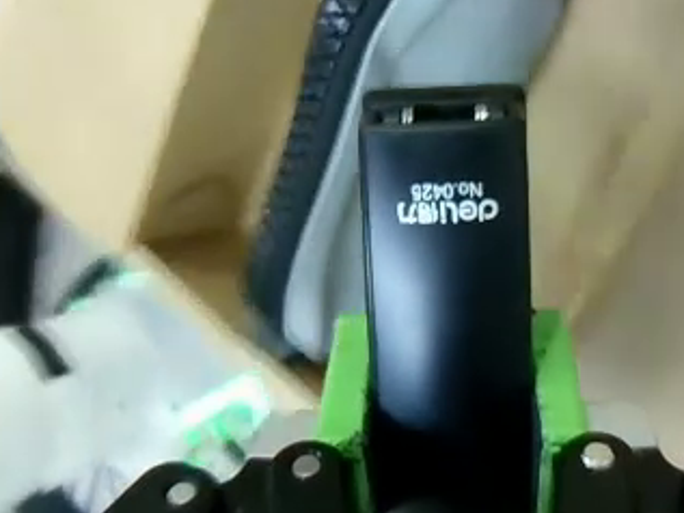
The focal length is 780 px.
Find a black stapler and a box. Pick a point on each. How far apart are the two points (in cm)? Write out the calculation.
Black stapler: pixel (445, 242), depth ≈ 12.3 cm
Box: pixel (128, 3), depth ≈ 34.0 cm
Offset across the image ≈ 16.2 cm
Depth offset = 34.0 - 12.3 = 21.7 cm
Distance = √(offset across the image² + depth offset²) = √(16.2² + 21.7²) = 27.1 cm
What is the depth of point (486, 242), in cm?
12.3
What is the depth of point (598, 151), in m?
0.33
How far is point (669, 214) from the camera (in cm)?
31.5
